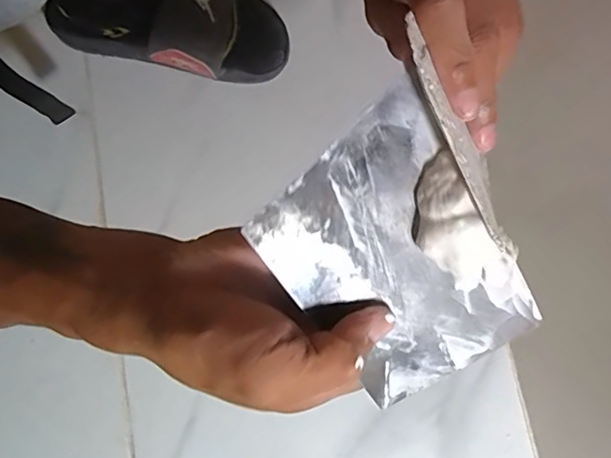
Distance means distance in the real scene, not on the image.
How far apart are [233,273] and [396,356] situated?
0.288ft

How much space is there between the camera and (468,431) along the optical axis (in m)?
0.525

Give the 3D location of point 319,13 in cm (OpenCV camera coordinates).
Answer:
(1.6, -24.5, 59.6)

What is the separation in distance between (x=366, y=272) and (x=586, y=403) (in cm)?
30.3

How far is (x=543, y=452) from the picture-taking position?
516 mm

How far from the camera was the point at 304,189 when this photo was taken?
20.9 centimetres

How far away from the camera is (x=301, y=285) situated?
225 mm

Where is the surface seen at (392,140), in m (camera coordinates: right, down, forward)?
(0.035, -0.036, 0.211)

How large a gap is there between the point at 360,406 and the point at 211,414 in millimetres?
149

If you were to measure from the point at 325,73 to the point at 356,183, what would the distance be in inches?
15.66

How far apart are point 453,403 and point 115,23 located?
0.510 meters

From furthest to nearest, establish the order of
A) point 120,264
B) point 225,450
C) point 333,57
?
1. point 333,57
2. point 225,450
3. point 120,264

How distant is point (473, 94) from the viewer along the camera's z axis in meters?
0.227

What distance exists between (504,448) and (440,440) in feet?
0.211

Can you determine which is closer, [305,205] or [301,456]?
[305,205]

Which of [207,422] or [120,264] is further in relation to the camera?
[207,422]

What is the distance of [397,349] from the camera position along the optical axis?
0.817 ft

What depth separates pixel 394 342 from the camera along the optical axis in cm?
24.7

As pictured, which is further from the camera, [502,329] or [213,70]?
[213,70]

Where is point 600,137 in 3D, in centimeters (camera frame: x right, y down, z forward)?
(18.9, -5.9, 33.6)

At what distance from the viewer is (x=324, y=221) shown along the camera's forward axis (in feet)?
0.707

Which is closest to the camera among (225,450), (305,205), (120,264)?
(305,205)

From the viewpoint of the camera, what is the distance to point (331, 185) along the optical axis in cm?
21.0
